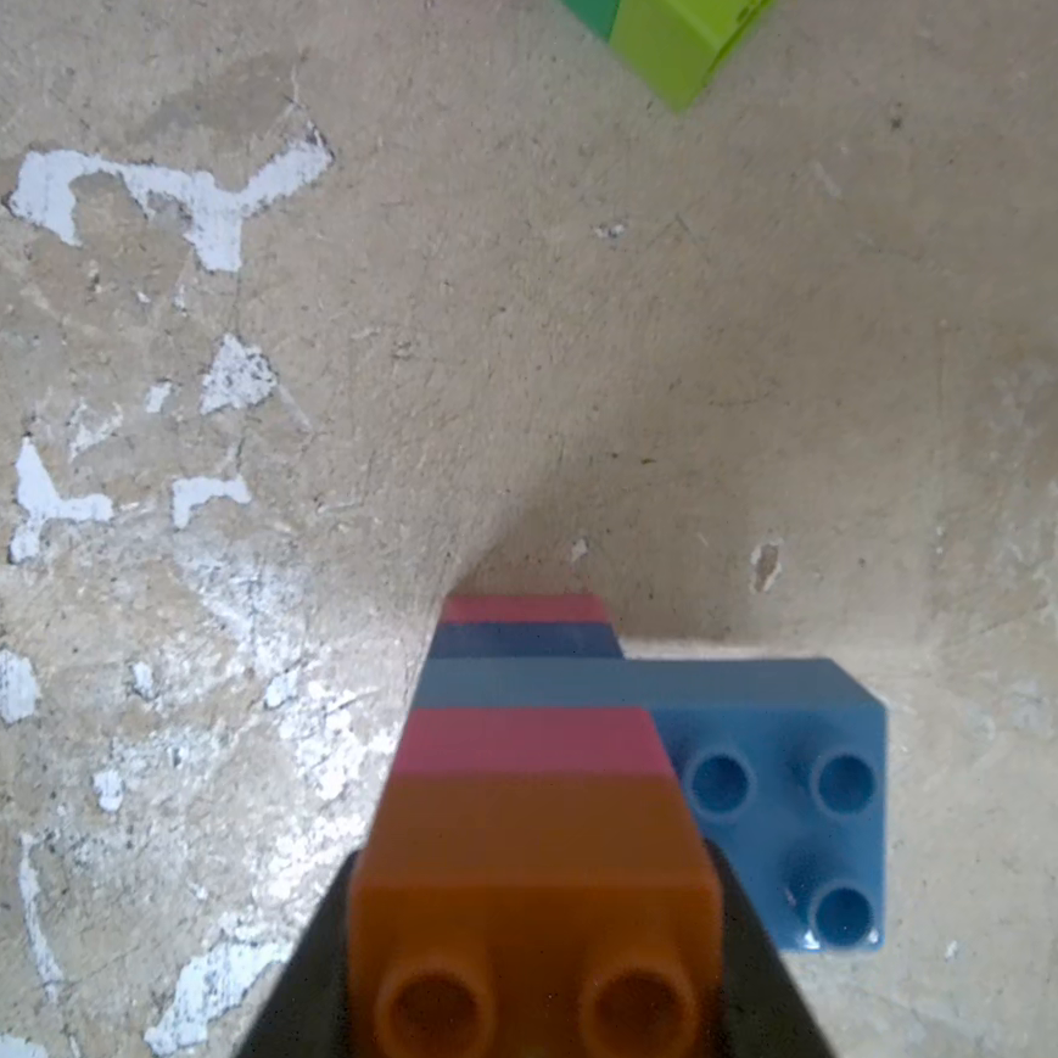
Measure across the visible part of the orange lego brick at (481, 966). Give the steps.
Physical size ~ 3.2 cm
Edges: (348, 966), (720, 966)
Size in the image = 720 - 348 = 372 px
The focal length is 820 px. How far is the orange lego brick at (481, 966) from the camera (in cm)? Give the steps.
Distance = focal length * physical size / size in the image = 820 * 3.2 / 372 = 7.1 cm
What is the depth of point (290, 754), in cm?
16.6
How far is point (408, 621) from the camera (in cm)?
16.5
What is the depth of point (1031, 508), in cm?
16.7
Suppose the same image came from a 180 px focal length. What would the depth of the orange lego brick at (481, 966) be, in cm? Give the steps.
Distance = focal length * physical size / size in the image = 180 * 3.2 / 372 = 1.5 cm
